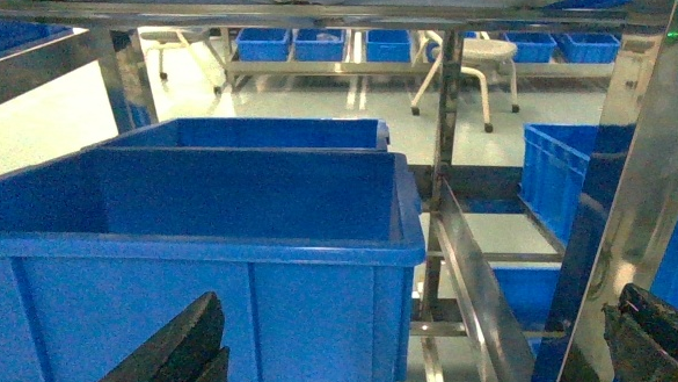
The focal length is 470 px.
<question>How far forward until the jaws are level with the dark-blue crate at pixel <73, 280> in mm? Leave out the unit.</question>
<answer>220</answer>
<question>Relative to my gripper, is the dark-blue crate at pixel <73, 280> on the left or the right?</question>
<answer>left</answer>
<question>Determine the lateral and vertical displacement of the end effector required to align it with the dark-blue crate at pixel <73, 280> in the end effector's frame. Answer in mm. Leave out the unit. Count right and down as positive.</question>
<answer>[-255, 176]</answer>
